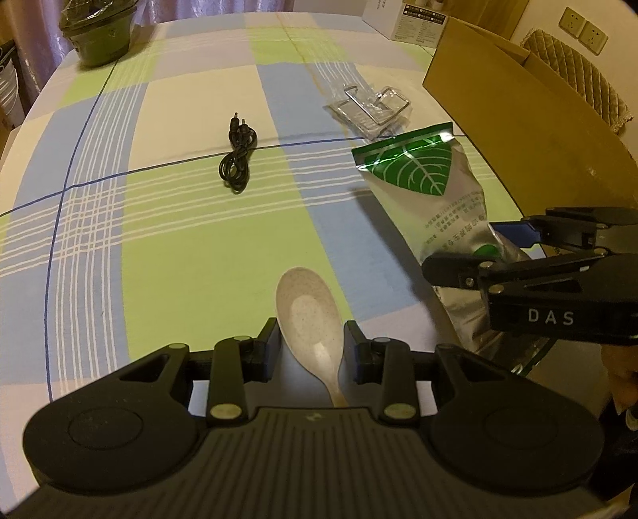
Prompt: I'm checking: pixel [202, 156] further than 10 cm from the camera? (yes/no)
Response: Yes

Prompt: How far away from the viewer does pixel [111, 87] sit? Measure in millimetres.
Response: 280 mm

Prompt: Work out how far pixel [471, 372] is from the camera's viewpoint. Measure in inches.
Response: 3 in

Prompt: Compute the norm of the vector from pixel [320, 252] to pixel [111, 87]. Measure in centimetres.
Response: 36 cm

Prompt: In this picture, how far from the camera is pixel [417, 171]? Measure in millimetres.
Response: 179 mm

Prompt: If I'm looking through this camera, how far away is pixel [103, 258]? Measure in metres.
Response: 0.18 m

